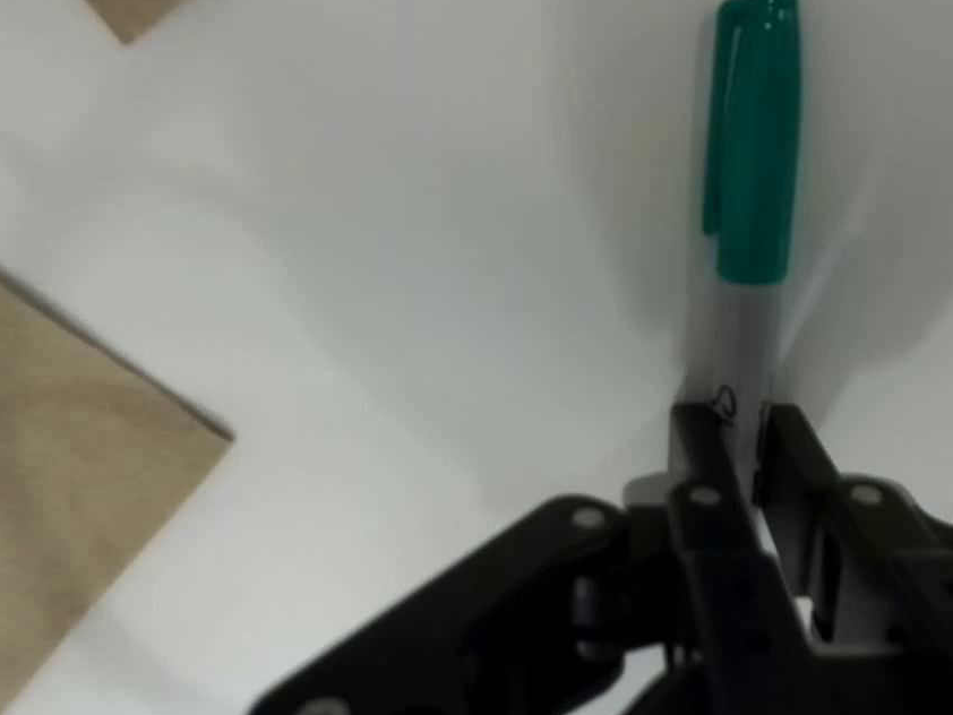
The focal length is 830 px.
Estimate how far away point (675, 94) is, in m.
0.141
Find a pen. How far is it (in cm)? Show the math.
Location: (750, 161)
Opposite edges: (704, 232), (789, 238)
Size in the image = √((789 − 704)² + (238 − 232)²) = 85 px
Physical size ≈ 1.5 cm
Depth = focal length × physical size / size in the image = 830 × 1.5 / 85 = 14.6 cm
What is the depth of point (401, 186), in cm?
14.4
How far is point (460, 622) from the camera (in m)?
0.098
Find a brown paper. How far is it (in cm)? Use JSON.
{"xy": [31, 458], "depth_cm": 15.6}
